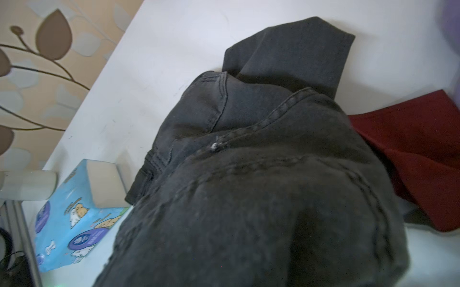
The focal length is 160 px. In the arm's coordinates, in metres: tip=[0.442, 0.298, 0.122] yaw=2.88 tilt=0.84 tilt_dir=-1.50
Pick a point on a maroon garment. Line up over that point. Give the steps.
Maroon garment: at (412, 130)
Spot straight below the gripper: (263, 213)
Offset right in the picture ≈ 0.148 m
Offset up in the picture ≈ 0.072 m
Picture right, in the arm's axes = (cos(yaw), sin(yaw)) = (cos(2.88), sin(2.88)) = (-0.966, 0.259)
Picture up, in the arm's axes = (-sin(yaw), cos(yaw)) = (-0.259, -0.966)
Move = offset right × picture right + offset up × picture up = 0.148 × (-0.966, 0.259) + 0.072 × (-0.259, -0.966) = (-0.162, -0.031) m
Goal = tip + move = (0.442, 0.298) + (-0.162, -0.031) = (0.280, 0.267) m
Length of the move = √((-0.162)² + (-0.031)²) = 0.165 m
Lined up before the move (within 0.02 m)? 0.165 ≥ 0.02, so no
